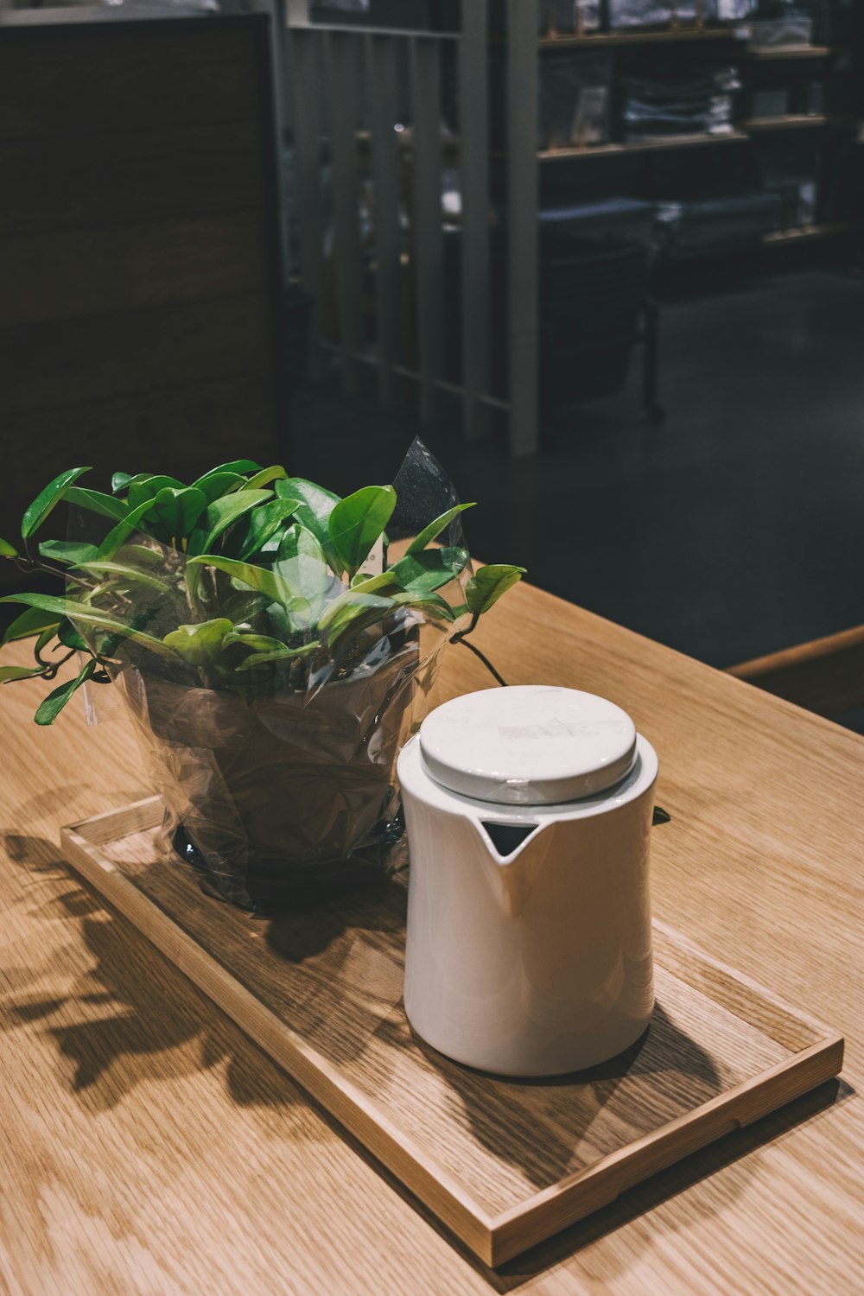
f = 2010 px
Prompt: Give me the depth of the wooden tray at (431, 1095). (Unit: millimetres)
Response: around 819 millimetres

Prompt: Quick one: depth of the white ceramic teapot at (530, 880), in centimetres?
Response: around 77.4 centimetres

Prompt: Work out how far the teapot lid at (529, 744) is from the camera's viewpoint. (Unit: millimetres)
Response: around 796 millimetres

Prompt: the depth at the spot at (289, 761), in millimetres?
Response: around 898 millimetres

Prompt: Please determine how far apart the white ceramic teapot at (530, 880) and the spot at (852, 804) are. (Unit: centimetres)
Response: around 33.9 centimetres

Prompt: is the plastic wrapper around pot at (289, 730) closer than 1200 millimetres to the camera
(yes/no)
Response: yes

